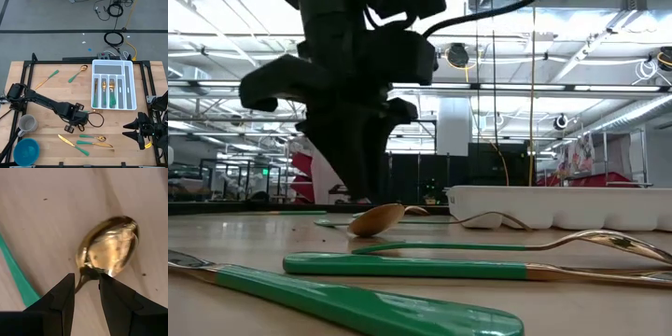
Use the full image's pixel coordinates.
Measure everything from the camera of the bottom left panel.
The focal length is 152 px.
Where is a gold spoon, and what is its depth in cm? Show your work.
Pixel: (108, 248)
Edges: (84, 238), (121, 270)
Apparent size = √((121 − 84)² + (270 − 238)²) = 49 px
Real size ≈ 4.0 cm
Distance = focal length × real size / apparent size = 152 × 4.0 / 49 = 12.4 cm
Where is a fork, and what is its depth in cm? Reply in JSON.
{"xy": [8, 258], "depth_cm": 14.5}
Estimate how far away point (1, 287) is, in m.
0.155
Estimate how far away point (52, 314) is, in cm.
4.6
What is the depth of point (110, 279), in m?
0.093
